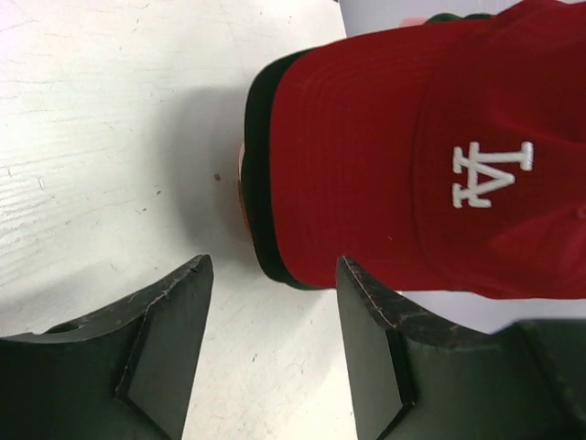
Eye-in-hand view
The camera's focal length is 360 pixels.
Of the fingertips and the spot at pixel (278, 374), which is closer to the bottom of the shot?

the spot at pixel (278, 374)

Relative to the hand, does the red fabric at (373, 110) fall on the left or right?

right

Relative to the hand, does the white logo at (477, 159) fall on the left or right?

right

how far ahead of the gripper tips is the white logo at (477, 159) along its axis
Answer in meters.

0.051 meters

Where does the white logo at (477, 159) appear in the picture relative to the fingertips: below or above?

above

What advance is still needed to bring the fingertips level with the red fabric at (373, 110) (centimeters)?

8.4 centimeters

